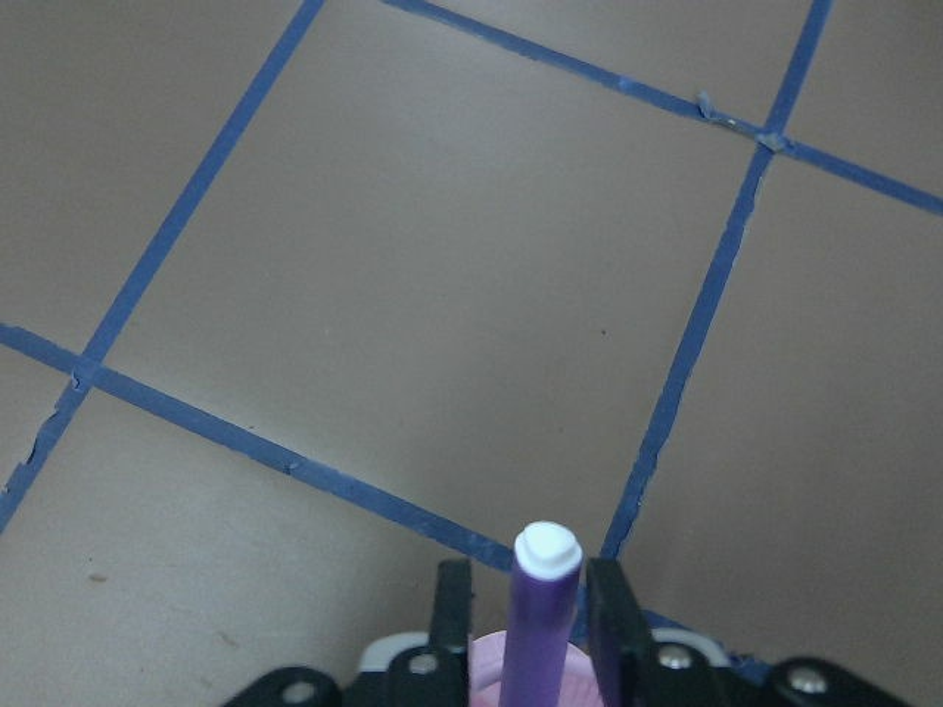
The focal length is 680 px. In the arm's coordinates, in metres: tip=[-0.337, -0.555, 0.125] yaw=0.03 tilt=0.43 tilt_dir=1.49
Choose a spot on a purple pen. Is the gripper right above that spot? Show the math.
Purple pen: at (548, 553)
Spot straight below the gripper: (528, 601)
Offset right in the image ≈ 0.004 m
Offset up in the image ≈ 0.011 m
Image right, in the arm's axes = (cos(yaw), sin(yaw)) = (cos(0.03), sin(0.03)) = (1.000, 0.030)
Image up, in the arm's axes = (-sin(yaw), cos(yaw)) = (-0.030, 1.000)
Move = offset right · image right + offset up · image up = 0.004 · (1.000, 0.030) + 0.011 · (-0.030, 1.000) = (0.004, 0.011) m
New position = tip + move = (-0.337, -0.555) + (0.004, 0.011) = (-0.333, -0.544) m
Distance to move = √(0.004² + 0.011²) = 0.012 m
Lined up (within 0.02 m)? 0.012 < 0.02, so yes
